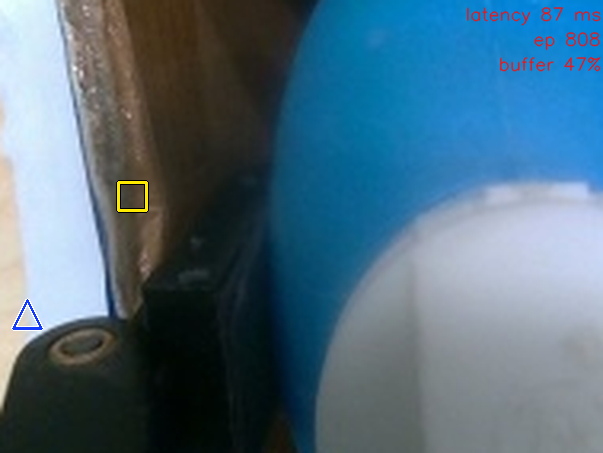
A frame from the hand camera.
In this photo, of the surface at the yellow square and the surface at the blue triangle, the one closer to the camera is the surface at the yellow square.
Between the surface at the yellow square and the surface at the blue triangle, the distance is 25.0 cm.
